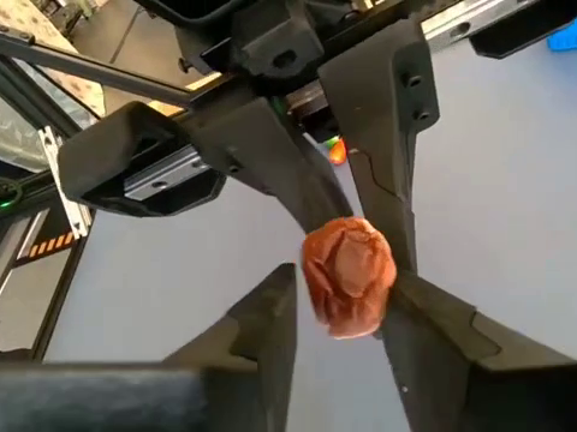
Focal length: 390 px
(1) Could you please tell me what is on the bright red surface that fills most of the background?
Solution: The surface is actually pale grey.
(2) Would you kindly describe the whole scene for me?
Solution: Dark gripper parts reach in from the top and bottom of the view, meeting around a wrinkled orange object near the middle. Behind them is a plain, pale grey surface, with a small bright red-orange and green item partly hidden by the upper fingers. Dark frame bars and metal strips run along the left and top edges, and a bit of blue shows in the top right corner.
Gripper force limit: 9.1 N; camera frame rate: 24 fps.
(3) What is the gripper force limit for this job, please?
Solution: The gripper force limit is 9.1 N.
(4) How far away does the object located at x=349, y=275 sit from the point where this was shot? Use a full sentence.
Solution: In camera coordinates, the object located at x=349, y=275 has a depth of 0.092 metres.
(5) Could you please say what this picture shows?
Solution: It shows dark robot gripper fingers around a crumpled-looking orange object above a pale grey surface.
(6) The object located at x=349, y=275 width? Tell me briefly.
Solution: For the object located at x=349, y=275, the width is 0.021 metres.
